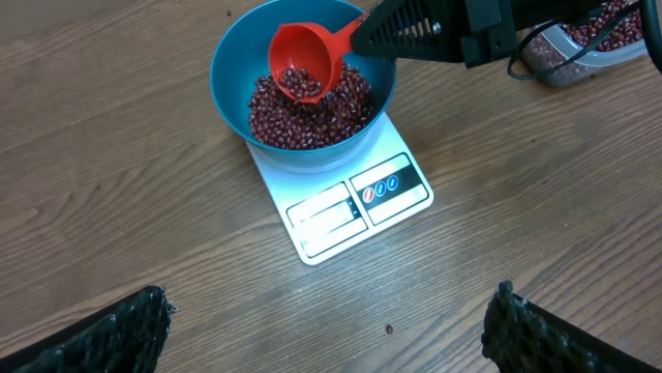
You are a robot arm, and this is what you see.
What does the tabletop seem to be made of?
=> Wood
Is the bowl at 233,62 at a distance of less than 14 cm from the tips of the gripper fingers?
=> no
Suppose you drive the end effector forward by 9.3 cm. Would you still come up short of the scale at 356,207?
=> yes
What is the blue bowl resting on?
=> The blue bowl is resting on a white digital scale.
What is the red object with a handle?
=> The red object is a scoop.
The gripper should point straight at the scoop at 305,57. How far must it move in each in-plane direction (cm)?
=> left: 2.3 cm and up: 4.6 cm
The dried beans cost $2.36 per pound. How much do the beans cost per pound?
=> $2.36 per pound
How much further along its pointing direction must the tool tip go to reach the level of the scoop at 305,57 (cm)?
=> ~23.7 cm
